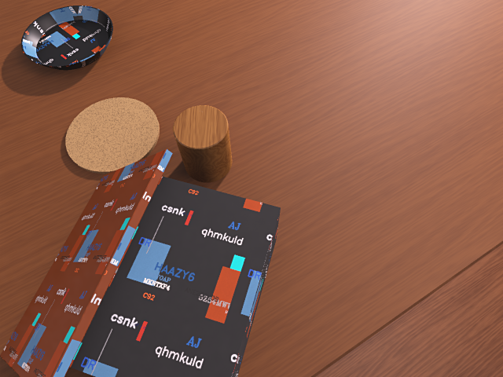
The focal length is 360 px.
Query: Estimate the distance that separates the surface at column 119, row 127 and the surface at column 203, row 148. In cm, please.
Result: around 12.8 cm
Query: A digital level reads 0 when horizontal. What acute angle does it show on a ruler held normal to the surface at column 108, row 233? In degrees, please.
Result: around 47°
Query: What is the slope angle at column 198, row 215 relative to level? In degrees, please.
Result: around 0°
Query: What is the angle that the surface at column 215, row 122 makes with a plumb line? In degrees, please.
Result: around 90°
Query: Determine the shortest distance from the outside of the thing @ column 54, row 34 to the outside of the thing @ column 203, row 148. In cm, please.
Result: around 16.5 cm
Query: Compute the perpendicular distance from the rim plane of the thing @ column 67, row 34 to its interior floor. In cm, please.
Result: around 1.2 cm
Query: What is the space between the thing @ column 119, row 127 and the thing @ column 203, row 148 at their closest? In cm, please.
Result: around 3.5 cm
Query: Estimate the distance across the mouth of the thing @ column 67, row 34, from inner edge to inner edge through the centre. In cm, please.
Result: around 10.1 cm
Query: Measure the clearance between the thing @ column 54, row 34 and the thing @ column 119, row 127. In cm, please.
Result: around 5.4 cm
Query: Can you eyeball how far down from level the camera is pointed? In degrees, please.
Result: around 62°
